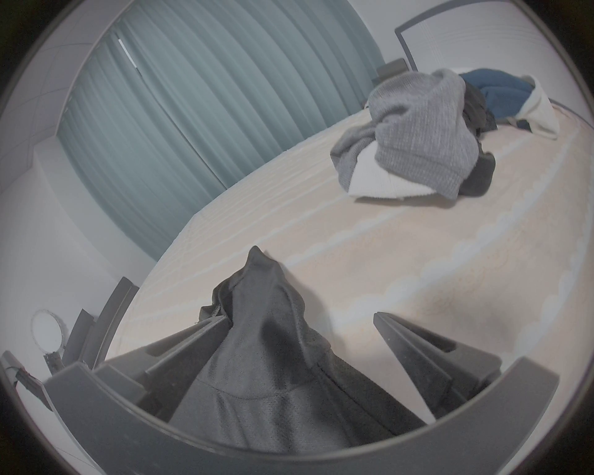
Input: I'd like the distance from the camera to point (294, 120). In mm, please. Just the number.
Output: 1051
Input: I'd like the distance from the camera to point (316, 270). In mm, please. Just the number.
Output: 150
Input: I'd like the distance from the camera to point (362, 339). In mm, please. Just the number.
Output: 89
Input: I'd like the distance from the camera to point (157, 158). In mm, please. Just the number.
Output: 1114
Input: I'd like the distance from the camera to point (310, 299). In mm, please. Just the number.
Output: 131
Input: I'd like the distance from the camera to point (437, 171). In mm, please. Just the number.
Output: 96
